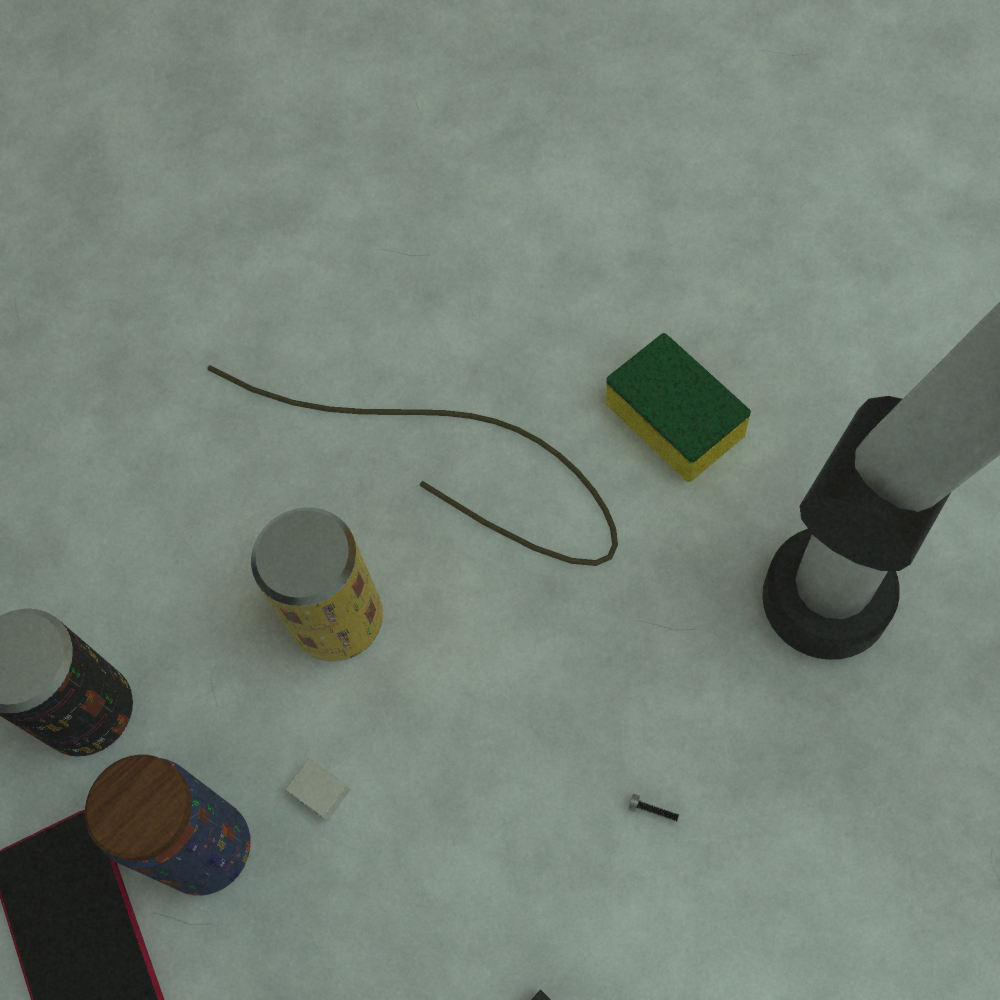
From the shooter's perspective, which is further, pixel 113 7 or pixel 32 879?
pixel 113 7

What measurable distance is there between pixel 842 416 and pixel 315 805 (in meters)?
0.468

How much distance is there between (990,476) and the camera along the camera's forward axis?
90.6cm

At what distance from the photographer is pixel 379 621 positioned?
0.876 m

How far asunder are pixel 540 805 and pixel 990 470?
40.2 centimetres

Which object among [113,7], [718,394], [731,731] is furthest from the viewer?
[113,7]

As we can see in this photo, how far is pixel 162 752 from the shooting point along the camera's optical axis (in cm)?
86.1

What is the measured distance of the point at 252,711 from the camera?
2.849 ft

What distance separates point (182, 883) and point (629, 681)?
31.5cm

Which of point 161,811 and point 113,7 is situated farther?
point 113,7

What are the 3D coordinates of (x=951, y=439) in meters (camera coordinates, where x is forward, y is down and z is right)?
(0.584, -0.028, 0.209)

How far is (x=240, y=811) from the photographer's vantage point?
840 millimetres

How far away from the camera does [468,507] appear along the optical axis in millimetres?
922

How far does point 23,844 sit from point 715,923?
452 millimetres

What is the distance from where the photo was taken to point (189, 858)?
2.387ft

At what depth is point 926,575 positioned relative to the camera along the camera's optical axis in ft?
2.883

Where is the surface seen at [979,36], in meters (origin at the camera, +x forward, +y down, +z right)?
(1.075, -0.394, 0.408)

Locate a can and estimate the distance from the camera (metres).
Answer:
[318,583], 0.773 metres
